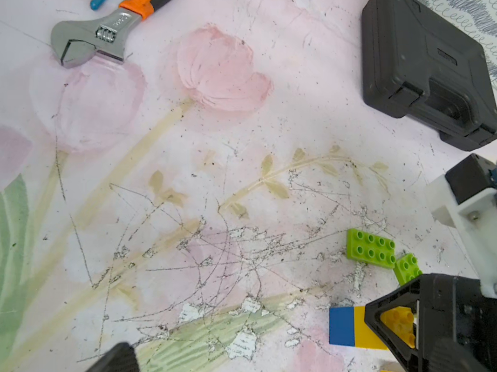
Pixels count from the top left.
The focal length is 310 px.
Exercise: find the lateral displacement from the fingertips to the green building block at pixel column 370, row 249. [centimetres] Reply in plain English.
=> The off-center distance of the green building block at pixel column 370, row 249 from the gripper centerline is 9.6 centimetres to the right.
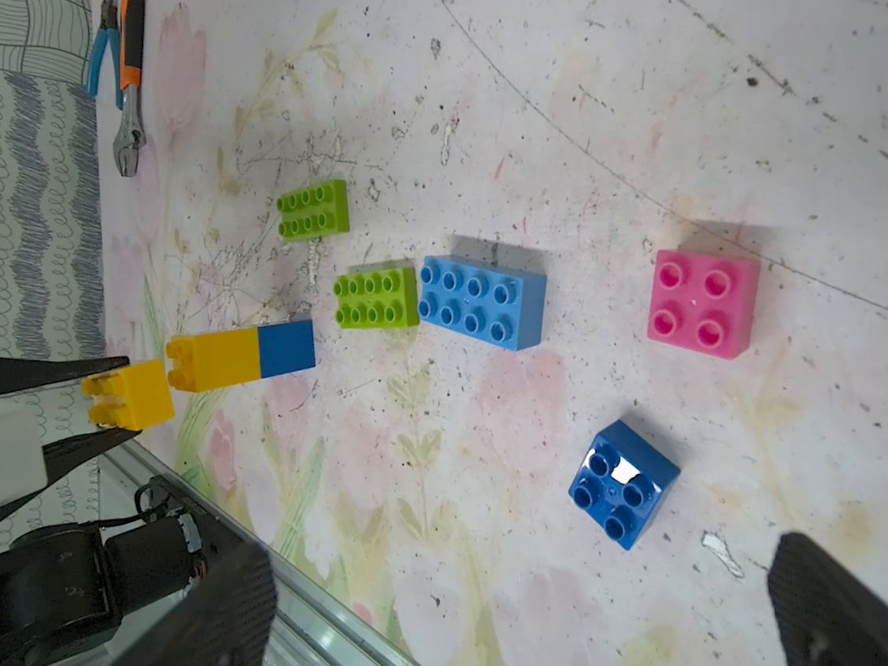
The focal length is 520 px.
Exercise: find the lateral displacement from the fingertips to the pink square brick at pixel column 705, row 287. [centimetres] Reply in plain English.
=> The off-center distance of the pink square brick at pixel column 705, row 287 from the gripper centerline is 6.3 centimetres to the right.
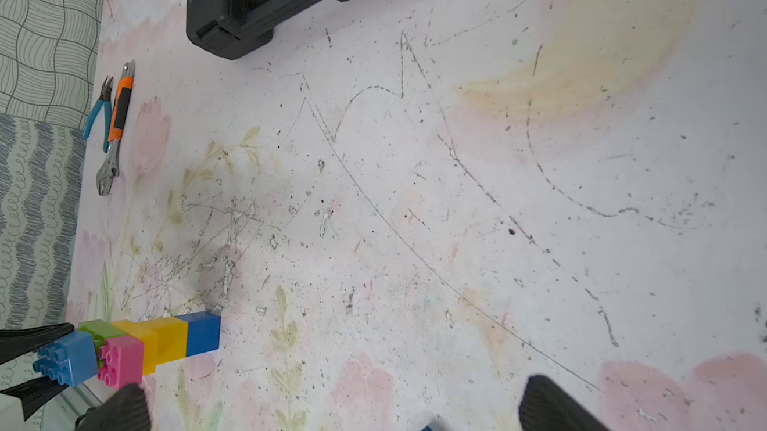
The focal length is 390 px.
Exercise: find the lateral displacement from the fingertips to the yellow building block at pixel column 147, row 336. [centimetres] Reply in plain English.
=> The off-center distance of the yellow building block at pixel column 147, row 336 from the gripper centerline is 16.4 centimetres to the left.
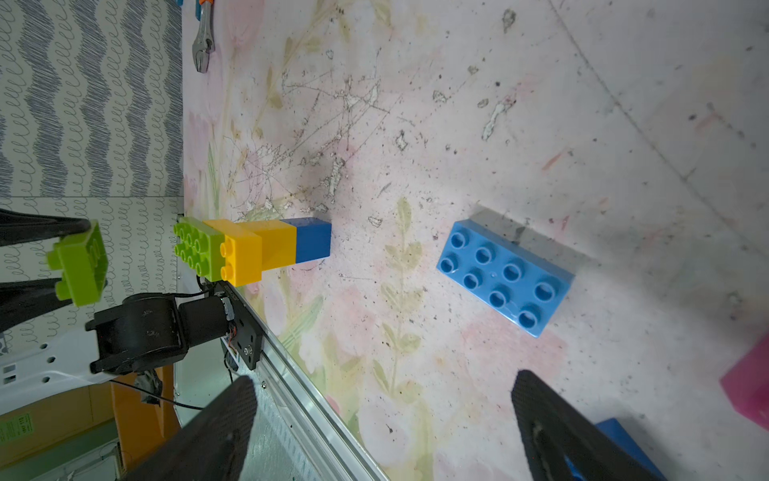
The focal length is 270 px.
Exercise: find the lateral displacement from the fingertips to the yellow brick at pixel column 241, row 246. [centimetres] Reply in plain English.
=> The off-center distance of the yellow brick at pixel column 241, row 246 from the gripper centerline is 9.8 centimetres to the left.
